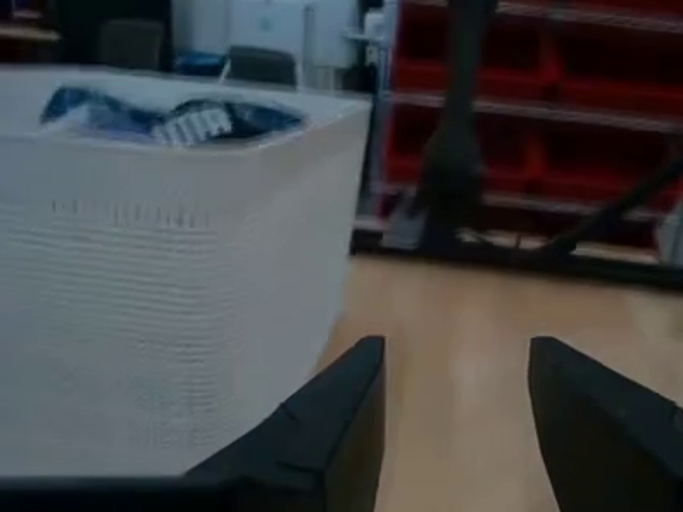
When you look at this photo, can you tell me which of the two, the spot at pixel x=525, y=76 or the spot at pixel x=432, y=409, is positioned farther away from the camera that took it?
spot at pixel x=525, y=76
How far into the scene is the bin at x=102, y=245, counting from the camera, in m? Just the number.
0.228
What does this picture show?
A blurry wrist-camera view of dark gripper fingers over a light wood-toned surface, with a large white basket on the left and red bins on a rack in the background.
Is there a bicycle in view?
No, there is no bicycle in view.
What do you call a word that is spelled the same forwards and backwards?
A palindrome
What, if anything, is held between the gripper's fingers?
Nothing
